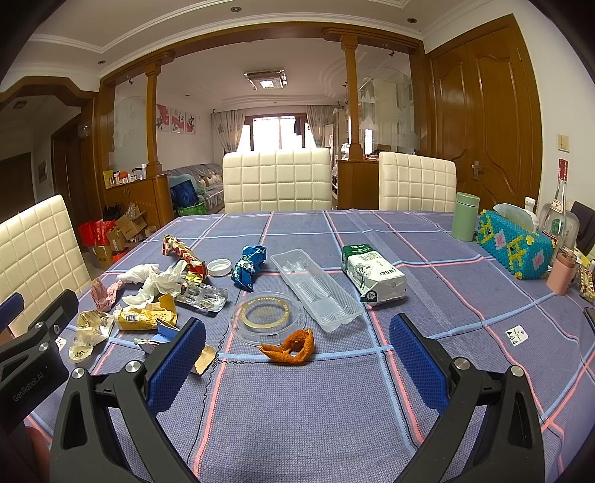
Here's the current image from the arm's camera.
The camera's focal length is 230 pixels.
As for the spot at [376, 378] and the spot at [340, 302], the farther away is the spot at [340, 302].
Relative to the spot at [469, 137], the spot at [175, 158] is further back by 2.40 metres.
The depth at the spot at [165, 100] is 2.87 metres.
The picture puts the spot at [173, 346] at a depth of 0.08 metres.
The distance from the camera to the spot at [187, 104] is 3.66 metres.
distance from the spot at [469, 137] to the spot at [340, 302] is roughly 1.84 metres
